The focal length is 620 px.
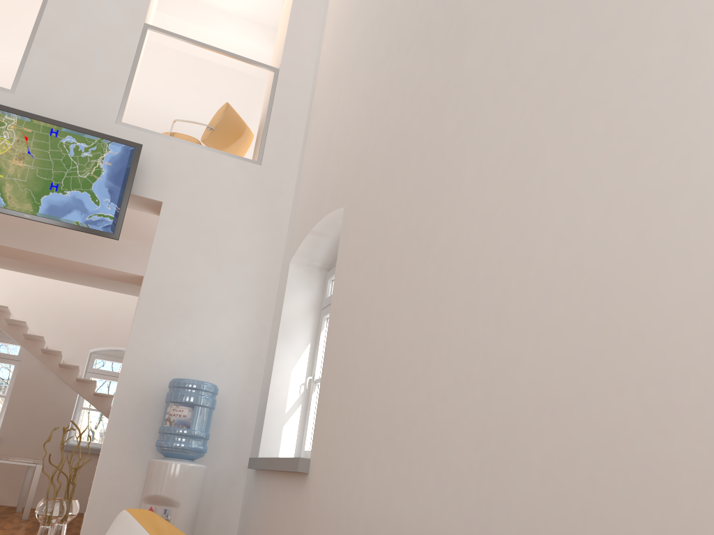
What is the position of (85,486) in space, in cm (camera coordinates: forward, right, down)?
(1010, -444, 358)

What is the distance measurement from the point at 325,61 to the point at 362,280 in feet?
10.4

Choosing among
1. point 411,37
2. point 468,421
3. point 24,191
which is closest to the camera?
point 468,421

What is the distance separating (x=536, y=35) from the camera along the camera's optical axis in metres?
2.28

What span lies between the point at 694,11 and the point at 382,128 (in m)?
2.30

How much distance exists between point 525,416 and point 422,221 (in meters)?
1.25

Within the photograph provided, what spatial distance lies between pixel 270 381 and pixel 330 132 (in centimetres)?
207

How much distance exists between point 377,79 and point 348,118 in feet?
1.78

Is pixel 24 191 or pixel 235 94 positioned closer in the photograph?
pixel 24 191

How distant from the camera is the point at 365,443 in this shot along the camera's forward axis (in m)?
2.88

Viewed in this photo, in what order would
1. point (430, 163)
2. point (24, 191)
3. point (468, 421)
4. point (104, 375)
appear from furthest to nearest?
point (104, 375), point (24, 191), point (430, 163), point (468, 421)

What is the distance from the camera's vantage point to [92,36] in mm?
5505

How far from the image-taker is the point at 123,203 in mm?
5055

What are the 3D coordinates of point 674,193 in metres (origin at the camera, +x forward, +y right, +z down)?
(1.49, 0.77, -0.18)

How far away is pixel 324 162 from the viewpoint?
495 centimetres

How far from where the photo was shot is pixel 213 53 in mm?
5939

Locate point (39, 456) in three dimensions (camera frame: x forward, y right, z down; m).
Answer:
(9.98, -5.12, 3.05)

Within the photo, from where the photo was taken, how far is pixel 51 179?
4.90 meters

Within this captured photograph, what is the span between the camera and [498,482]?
187 centimetres

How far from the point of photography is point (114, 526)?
109 inches

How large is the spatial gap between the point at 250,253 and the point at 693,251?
444 centimetres

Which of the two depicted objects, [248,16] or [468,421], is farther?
[248,16]

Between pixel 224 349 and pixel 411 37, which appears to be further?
pixel 224 349
